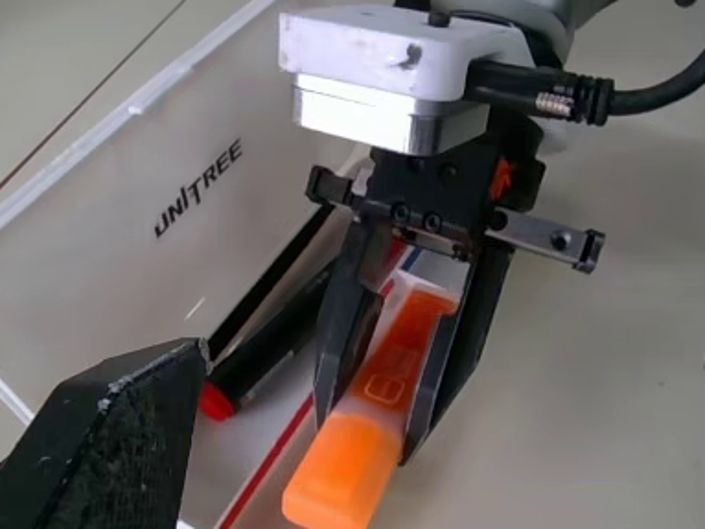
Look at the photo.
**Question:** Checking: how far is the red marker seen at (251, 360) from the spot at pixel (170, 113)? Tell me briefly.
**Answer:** Straight line: 9.4 centimetres.

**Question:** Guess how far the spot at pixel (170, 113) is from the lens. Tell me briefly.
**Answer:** Depth: 25.4 centimetres.

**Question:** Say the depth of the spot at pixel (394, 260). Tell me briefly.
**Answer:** 25.8 centimetres.

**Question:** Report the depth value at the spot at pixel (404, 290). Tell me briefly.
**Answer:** I'd say 30.4 centimetres.

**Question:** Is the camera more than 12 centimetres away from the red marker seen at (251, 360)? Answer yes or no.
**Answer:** Yes

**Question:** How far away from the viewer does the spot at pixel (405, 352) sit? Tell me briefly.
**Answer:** Estimated at 25.9 centimetres.

